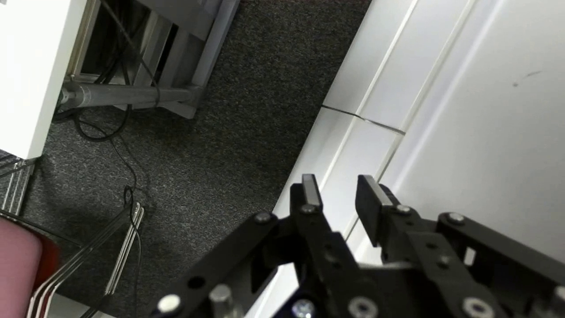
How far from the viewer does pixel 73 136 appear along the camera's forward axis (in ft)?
3.92

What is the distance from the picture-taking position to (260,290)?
11.9cm

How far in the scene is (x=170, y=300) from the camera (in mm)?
83

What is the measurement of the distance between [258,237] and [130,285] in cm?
139.9

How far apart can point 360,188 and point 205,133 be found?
1.00 metres

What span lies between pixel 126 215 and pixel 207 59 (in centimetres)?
68.5

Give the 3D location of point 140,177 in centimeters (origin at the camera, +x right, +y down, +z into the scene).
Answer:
(-51.7, 6.0, 117.3)

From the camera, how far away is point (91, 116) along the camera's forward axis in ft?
3.81

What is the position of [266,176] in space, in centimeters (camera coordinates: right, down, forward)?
(-5.8, 5.4, 114.2)

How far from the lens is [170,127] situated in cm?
112.2

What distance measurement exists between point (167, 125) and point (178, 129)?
38 millimetres

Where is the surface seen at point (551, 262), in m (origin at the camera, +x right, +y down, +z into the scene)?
(0.085, 0.032, 0.103)

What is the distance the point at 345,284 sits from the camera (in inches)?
3.28

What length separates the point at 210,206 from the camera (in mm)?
1180

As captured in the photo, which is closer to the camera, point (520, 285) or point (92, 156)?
point (520, 285)

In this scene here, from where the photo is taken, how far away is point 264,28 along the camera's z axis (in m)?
1.03

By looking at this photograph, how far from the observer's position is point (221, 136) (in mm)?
1115

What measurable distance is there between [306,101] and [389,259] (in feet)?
3.19

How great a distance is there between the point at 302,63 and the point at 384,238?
972 mm

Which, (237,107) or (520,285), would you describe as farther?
(237,107)

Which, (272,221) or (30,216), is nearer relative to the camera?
(272,221)
